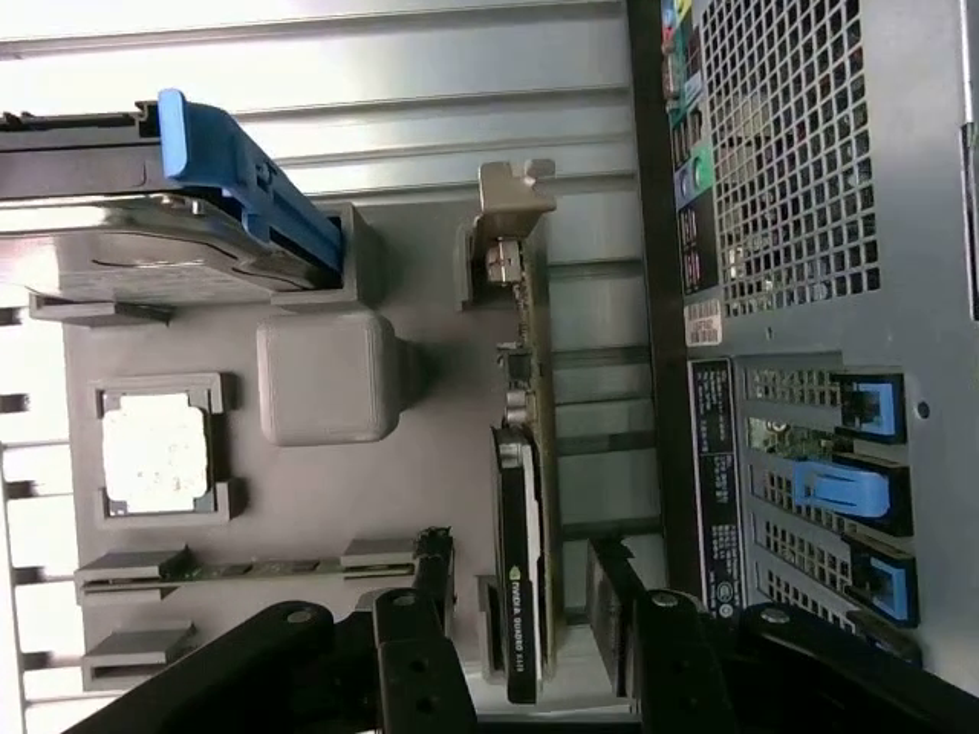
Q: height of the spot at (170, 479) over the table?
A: 0.023 metres
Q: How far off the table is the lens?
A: 0.274 metres
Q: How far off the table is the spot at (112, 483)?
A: 0.024 metres
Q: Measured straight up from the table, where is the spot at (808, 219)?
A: 0.112 metres
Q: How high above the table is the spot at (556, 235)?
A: 0.000 metres
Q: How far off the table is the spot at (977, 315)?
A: 0.166 metres
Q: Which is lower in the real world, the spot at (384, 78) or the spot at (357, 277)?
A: the spot at (384, 78)
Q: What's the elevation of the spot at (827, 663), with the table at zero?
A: 0.190 metres
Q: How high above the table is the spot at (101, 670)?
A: 0.029 metres
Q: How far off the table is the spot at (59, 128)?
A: 0.154 metres
